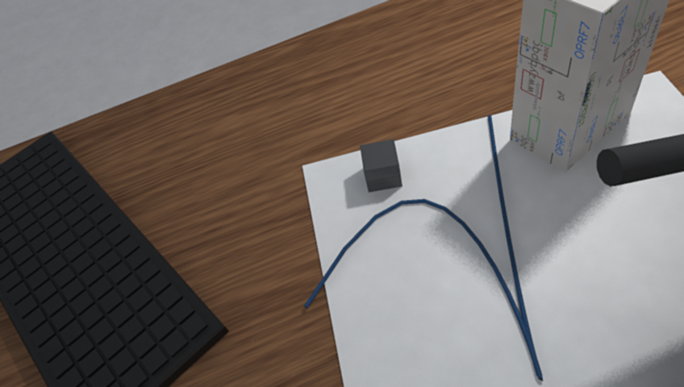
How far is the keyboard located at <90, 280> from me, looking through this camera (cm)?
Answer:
47cm
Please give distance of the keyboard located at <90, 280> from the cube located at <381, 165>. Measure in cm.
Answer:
28cm
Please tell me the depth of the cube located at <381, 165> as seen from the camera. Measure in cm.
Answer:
47cm
